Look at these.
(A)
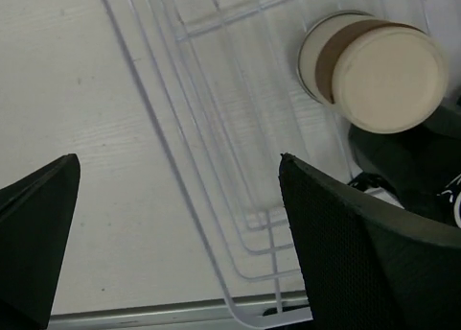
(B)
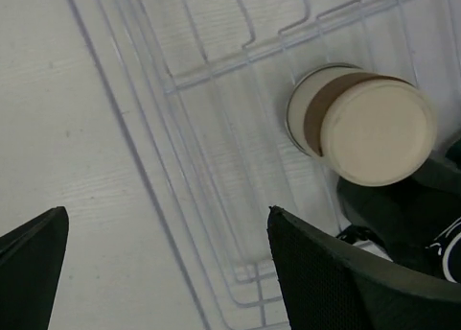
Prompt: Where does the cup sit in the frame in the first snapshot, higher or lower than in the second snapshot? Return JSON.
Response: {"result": "higher"}

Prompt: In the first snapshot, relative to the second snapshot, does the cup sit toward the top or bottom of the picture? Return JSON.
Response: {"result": "top"}

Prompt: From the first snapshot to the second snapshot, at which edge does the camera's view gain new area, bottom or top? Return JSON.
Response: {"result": "top"}

